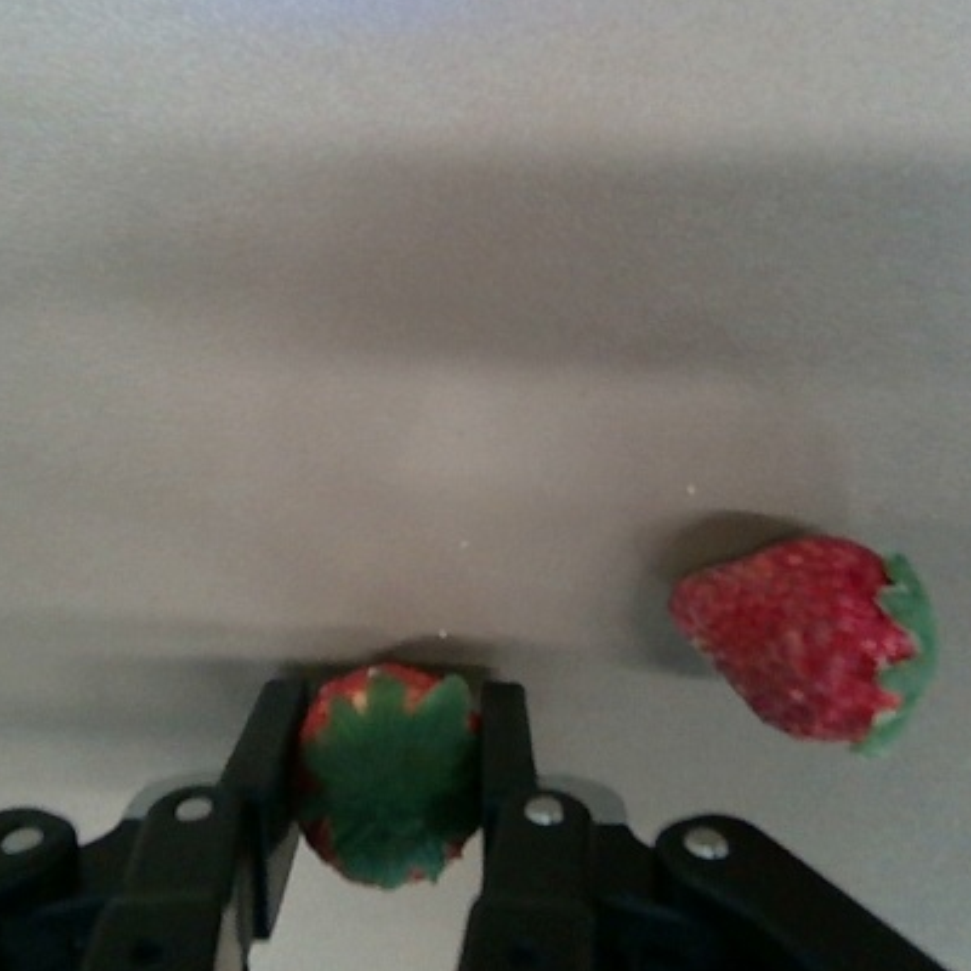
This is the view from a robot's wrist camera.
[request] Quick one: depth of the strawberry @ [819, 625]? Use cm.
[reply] ~12.8 cm
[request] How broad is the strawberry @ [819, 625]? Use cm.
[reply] ~3.7 cm
